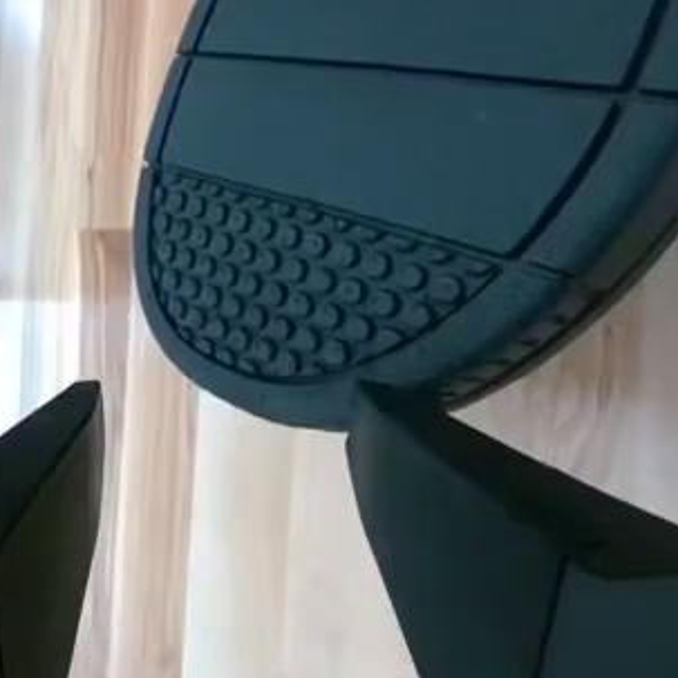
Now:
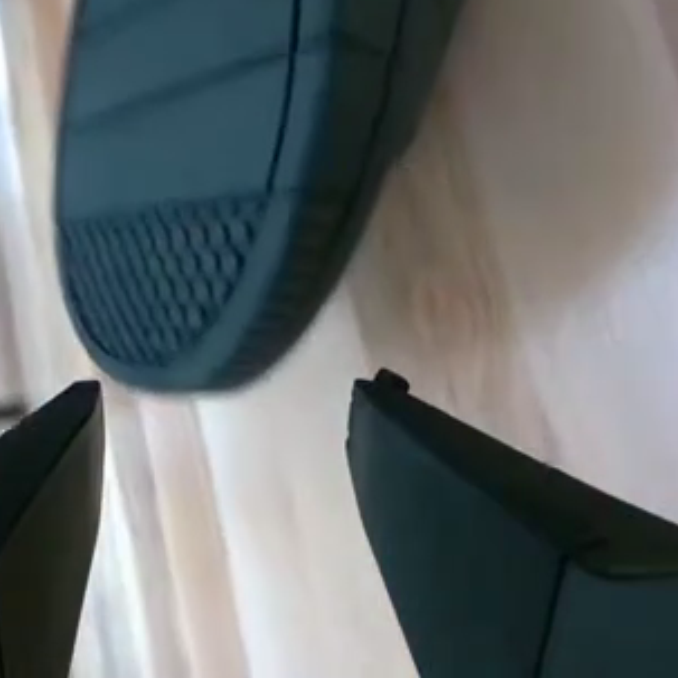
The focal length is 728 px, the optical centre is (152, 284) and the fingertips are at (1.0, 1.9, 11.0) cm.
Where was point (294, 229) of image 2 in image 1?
[529, 314]
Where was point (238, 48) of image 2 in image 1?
[532, 59]
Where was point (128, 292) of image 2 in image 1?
[238, 283]
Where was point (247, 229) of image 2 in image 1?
[457, 287]
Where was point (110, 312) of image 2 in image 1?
[202, 296]
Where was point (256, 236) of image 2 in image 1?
[468, 300]
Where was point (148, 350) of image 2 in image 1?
[245, 359]
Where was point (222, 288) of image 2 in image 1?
[390, 338]
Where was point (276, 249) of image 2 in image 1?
[494, 326]
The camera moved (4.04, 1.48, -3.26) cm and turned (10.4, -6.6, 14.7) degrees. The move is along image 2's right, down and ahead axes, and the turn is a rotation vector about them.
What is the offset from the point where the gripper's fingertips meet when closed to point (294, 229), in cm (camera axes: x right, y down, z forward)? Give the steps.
Same point in image 1: (529, 314)
Lens distortion: small
Without the rotation = (529, 314) rotated by (-10.4, 6.6, -14.7) degrees = (660, 337)
Parallax in x = 660 - 294 = 366 px
Pixels from centre = 660 - 152 = 508 px
Depth = (focal length × move right - pixels from centre × move ahead) / parallax = (728 × 4.04 - 508 × (-3.26)) / 366 = (2941.12 - (-1656.08)) / 366 = 4597.2 / 366 = 12.6 cm
Right of the camera = (x - centre x) × depth / focal length = (294 - 152) × 12.6 / 728 = 2.5 cm
Down from the camera = (y - centre y) × depth / focal length = (229 - 284) × 12.6 / 728 = -1.0 cm
From the fingertips = (right, down, depth) - fingertips = (2.5, -1.0, 12.6) - (1.0, 1.9, 11.0) = (1.5, -2.9, 1.6) cm
Between the fingers? no
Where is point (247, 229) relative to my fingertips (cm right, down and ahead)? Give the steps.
Same point in image 1: (457, 287)
Lens distortion: small
Without the rotation = (457, 287) rotated by (-10.4, 6.6, -14.7) degrees = (571, 329)
Parallax in x = 571 - 247 = 324 px
Pixels from centre = 571 - 152 = 419 px
Depth = (focal length × move right - pixels from centre × move ahead) / parallax = (728 × 4.04 - 419 × (-3.26)) / 324 = (2941.12 - (-1365.94)) / 324 = 4307.06 / 324 = 13.3 cm
Right of the camera = (x - centre x) × depth / focal length = (247 - 152) × 13.3 / 728 = 1.7 cm
Down from the camera = (y - centre y) × depth / focal length = (229 - 284) × 13.3 / 728 = -1.0 cm
From the fingertips = (right, down, depth) - fingertips = (1.7, -1.0, 13.3) - (1.0, 1.9, 11.0) = (0.7, -2.9, 2.3) cm
Between the fingers? no
